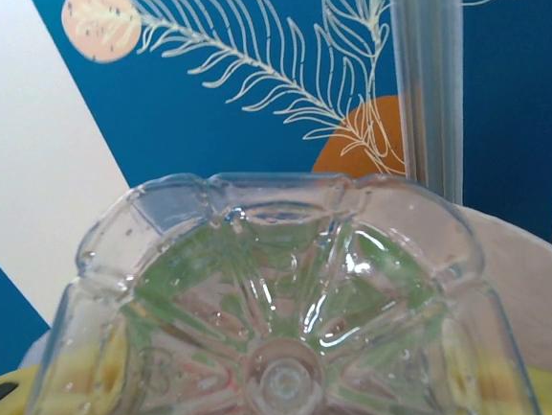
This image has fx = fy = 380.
From where this photo was taken, how far away is the point at 26,40?
Options: 25 cm | 41 cm

25 cm

Say which is nearer to the lens: the point at 157,69 or the point at 58,265.
Options: the point at 157,69 | the point at 58,265

the point at 157,69

Which one's nearer, the point at 8,25 or the point at 22,319?
Options: the point at 22,319 | the point at 8,25

the point at 8,25

Compute the depth of the point at 157,149 in camera coordinates.
Options: 16 cm | 30 cm | 105 cm | 57 cm

30 cm

At what distance from the camera does the point at 448,21 appear?
Options: 58 cm | 29 cm

29 cm

The point at 22,319 from the point at 448,21, distance?
Options: 23 cm | 44 cm

44 cm

